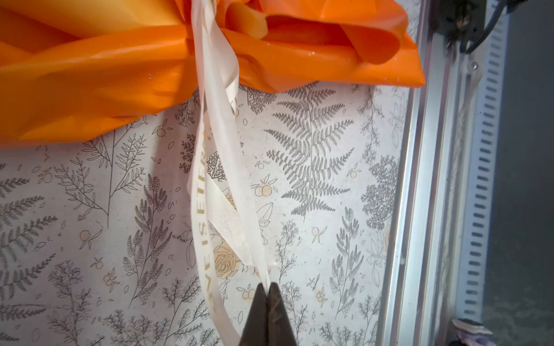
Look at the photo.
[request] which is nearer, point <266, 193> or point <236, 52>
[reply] point <236, 52>
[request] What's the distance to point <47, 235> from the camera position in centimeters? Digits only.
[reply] 16.7
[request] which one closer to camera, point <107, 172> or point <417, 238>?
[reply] point <107, 172>
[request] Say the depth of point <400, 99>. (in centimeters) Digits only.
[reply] 23.2
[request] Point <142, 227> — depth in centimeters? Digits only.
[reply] 18.0
